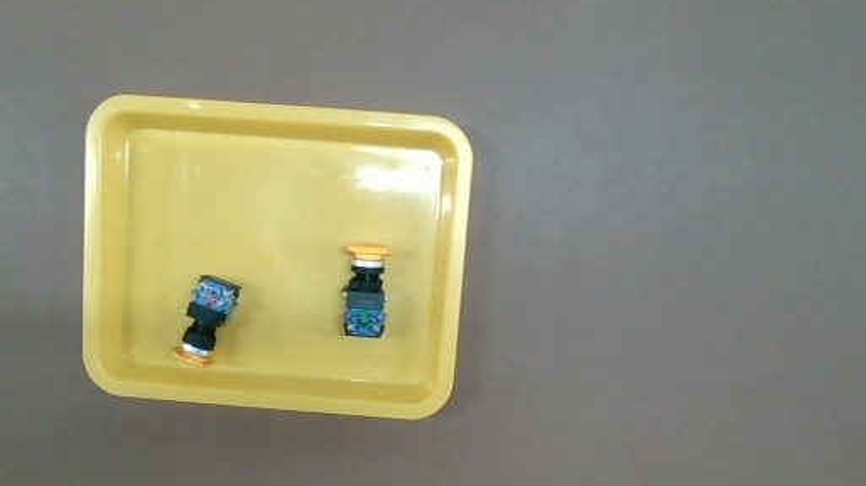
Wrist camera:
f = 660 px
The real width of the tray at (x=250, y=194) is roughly 33.0 centimeters.
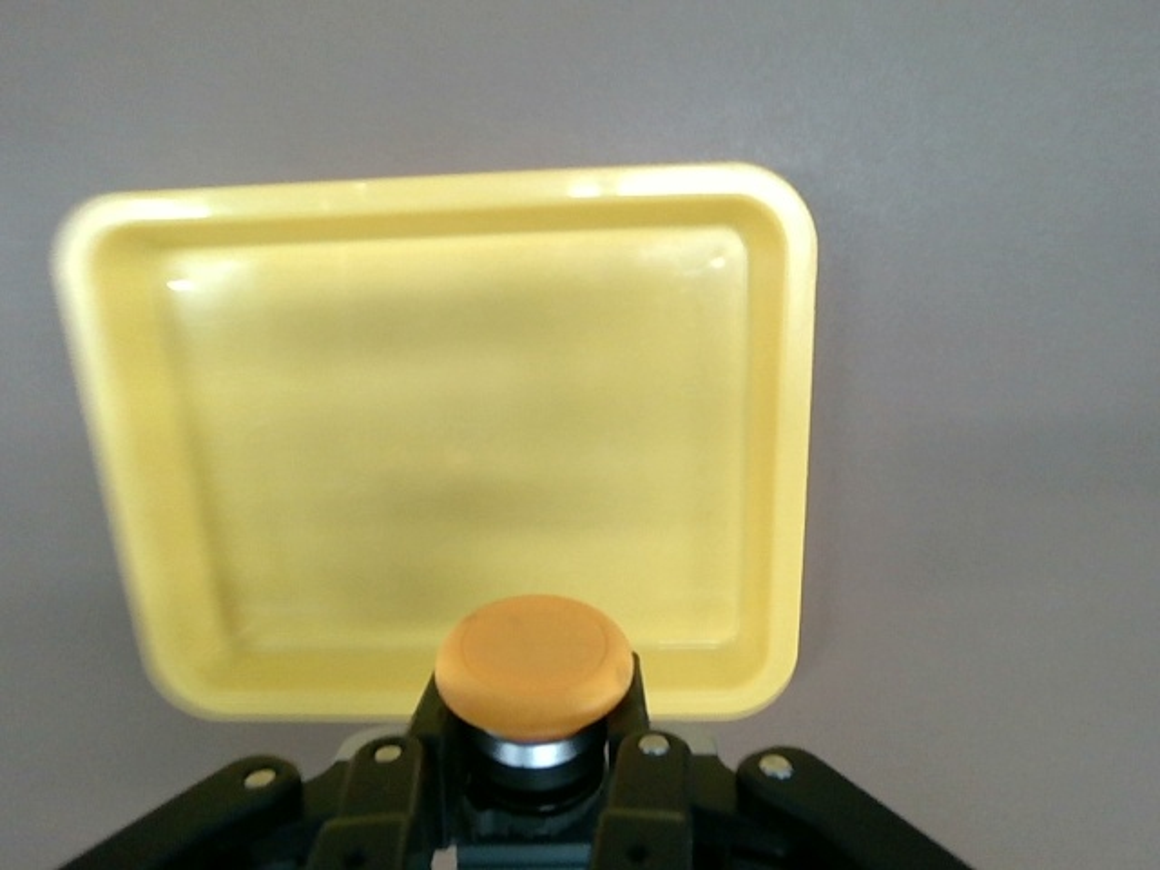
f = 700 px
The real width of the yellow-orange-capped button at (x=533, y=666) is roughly 3.7 centimeters.
